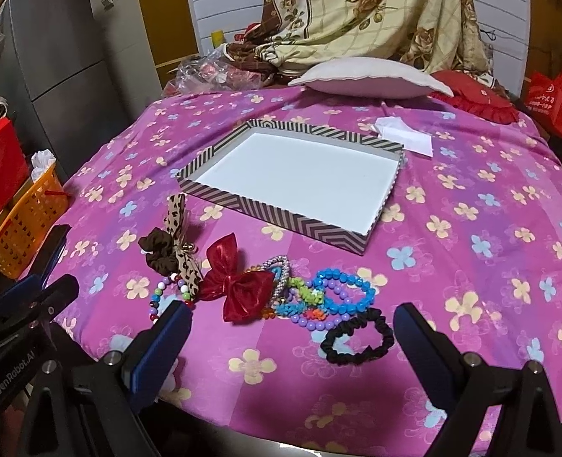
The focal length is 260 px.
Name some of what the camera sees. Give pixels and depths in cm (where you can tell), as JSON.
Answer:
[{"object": "red cushion", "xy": [476, 98], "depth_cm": 53.3}, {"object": "red bow", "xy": [239, 279], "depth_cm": 26.1}, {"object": "folded tissue", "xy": [405, 135], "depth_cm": 44.4}, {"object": "brown scrunchie", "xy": [159, 253], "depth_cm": 30.7}, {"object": "black scrunchie", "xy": [358, 336], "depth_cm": 23.1}, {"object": "grey fridge", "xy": [57, 70]}]

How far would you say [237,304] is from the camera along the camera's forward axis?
247 millimetres

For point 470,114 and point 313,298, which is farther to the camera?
point 470,114

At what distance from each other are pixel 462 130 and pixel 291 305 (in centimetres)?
59.4

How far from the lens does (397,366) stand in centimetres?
20.1

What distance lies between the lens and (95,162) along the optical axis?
0.634 meters

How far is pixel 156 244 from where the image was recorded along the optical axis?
0.988ft

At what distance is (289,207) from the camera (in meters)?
0.365

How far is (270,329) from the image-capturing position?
25.0cm

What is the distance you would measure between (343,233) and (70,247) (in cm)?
49.8

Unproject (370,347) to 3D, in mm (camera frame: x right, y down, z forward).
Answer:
(85, 114, 216)

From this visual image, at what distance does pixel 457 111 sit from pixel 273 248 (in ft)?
2.171

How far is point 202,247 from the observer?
0.339 m

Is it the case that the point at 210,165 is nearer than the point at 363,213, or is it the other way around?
the point at 363,213

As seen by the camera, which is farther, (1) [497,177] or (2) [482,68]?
(2) [482,68]

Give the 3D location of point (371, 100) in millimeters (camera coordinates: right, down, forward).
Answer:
(255, -369, 639)

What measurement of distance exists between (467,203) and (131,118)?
2.036 meters

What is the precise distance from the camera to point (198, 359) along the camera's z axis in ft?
0.765
